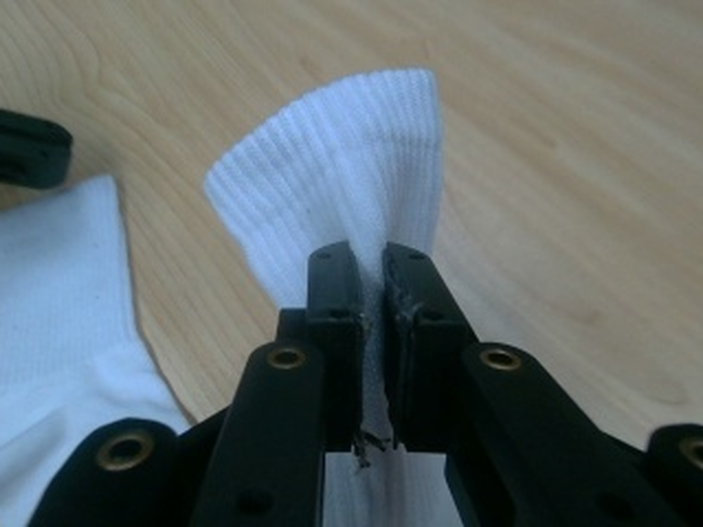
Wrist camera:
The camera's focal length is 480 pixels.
deeper of the spot at column 36, row 435 and the spot at column 286, row 394 ... The spot at column 36, row 435
depth order the spot at column 359, row 249 vs the spot at column 40, row 348 - farther ... The spot at column 40, row 348
excess range of the spot at column 574, row 69 relative to the spot at column 225, row 359 ... 7.3cm
the spot at column 36, row 435–the spot at column 574, row 69 distance ... 32.9cm
depth to the spot at column 545, row 330 ... 21.2cm
